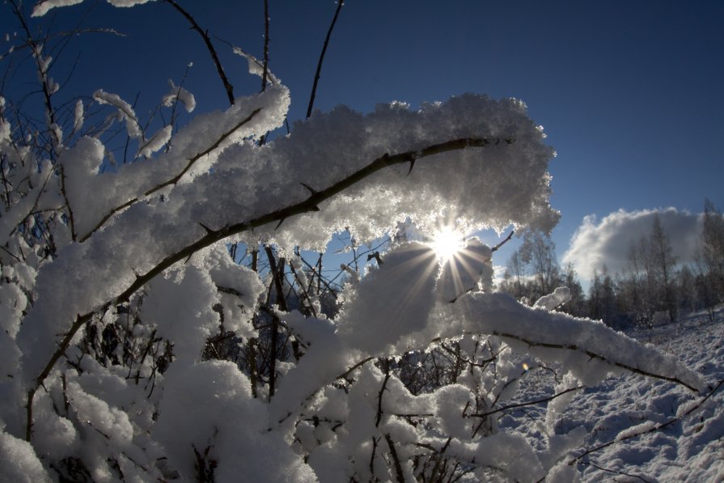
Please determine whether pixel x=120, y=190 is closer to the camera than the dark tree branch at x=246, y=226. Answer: no
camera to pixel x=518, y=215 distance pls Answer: 46.0 centimetres
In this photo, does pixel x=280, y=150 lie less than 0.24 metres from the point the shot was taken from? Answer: no
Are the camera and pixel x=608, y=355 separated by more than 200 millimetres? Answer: yes
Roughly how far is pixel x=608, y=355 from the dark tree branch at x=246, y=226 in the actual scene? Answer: 36.7 centimetres
